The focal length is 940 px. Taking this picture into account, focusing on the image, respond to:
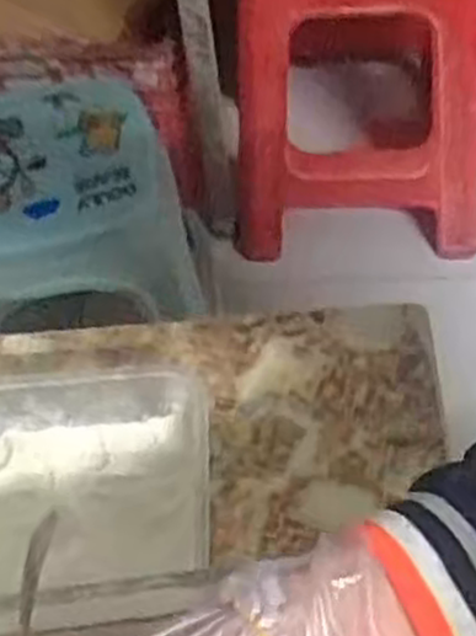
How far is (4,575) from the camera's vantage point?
0.498 metres

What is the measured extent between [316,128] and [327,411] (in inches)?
41.66

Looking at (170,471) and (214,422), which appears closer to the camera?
(170,471)

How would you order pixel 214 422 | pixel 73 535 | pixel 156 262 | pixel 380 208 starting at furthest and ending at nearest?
pixel 380 208, pixel 156 262, pixel 214 422, pixel 73 535

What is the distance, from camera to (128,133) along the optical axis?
40.75 inches

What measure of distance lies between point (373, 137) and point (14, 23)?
0.604m

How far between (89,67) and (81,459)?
72.8cm

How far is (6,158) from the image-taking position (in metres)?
1.023

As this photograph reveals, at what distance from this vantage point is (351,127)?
155.6 centimetres

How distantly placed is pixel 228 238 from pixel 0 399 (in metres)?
0.778

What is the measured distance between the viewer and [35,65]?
1.140 m

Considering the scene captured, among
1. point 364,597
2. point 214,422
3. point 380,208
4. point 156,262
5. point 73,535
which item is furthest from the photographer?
point 380,208

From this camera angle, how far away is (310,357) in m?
0.579

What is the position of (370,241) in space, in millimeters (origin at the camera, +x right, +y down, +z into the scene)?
(184, -105, 1299)

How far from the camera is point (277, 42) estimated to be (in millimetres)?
1178

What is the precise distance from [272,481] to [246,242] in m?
0.805

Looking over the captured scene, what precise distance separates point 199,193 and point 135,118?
177 mm

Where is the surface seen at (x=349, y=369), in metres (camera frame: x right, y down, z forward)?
(0.068, 0.032, 0.572)

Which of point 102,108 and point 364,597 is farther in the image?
point 102,108

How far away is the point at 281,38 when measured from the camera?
1.180m

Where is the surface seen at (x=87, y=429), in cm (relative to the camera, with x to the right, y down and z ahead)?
(-8.2, 6.2, 52.9)

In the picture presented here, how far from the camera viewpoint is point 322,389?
0.565 metres
